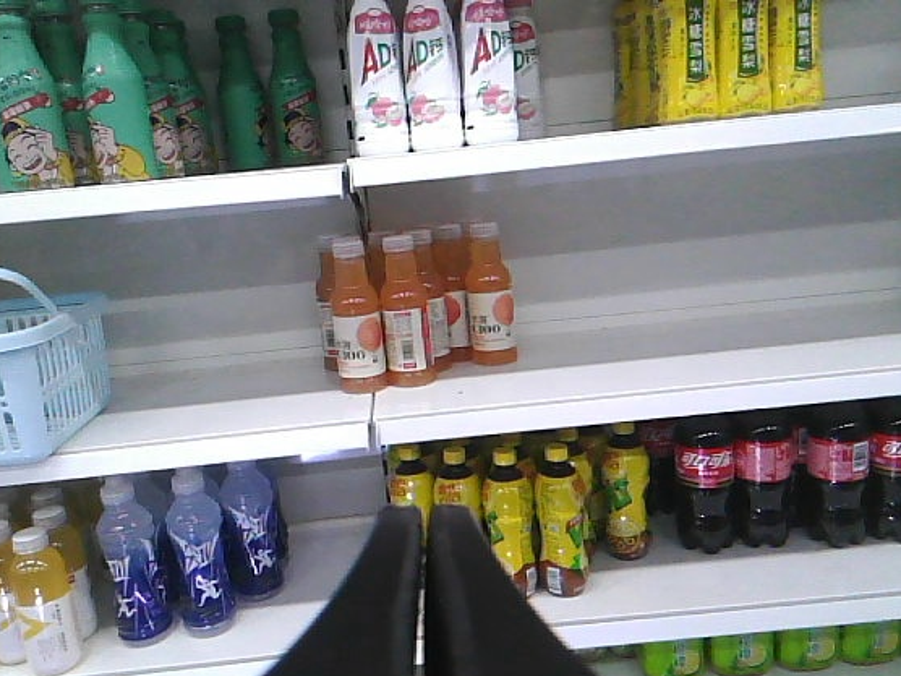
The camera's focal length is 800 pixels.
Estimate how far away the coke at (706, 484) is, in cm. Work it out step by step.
Real size ≈ 7.3 cm
Edges: (677, 485), (732, 484)
Size in pixels = sqrt((732 - 677)^2 + (485 - 484)^2) = 55 px
Depth = focal length * real size / size in pixels = 800 * 7.3 / 55 = 106.2 cm
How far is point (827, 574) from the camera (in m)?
1.076
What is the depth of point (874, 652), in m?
1.244
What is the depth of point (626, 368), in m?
1.044
